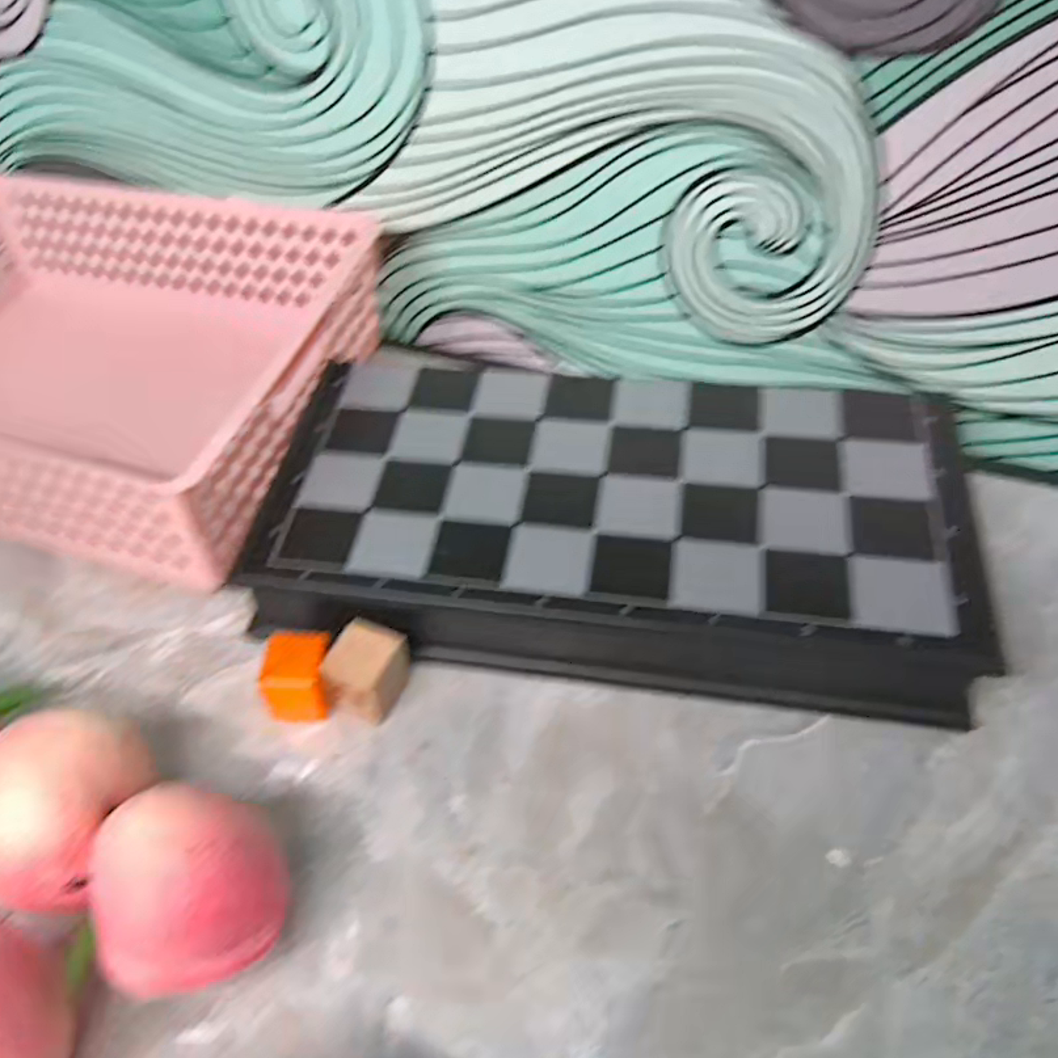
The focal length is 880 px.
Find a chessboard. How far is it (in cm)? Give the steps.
Location: (709, 539)
Edge pixels: (278, 477), (982, 568)
Apparent size = sqrt((982 - 278)^2 + (568 - 477)^2) = 710 px
Physical size ≈ 34.8 cm
Distance from the camera = focal length * physical size / apparent size = 880 * 34.8 / 710 = 43.1 cm
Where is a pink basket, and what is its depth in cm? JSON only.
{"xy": [54, 375], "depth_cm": 61.5}
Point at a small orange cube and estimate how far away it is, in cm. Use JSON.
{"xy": [290, 665], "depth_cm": 42.2}
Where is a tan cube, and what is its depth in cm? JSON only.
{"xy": [369, 653], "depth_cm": 42.1}
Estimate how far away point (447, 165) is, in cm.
55.0
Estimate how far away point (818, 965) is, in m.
0.34
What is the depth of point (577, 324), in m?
0.58
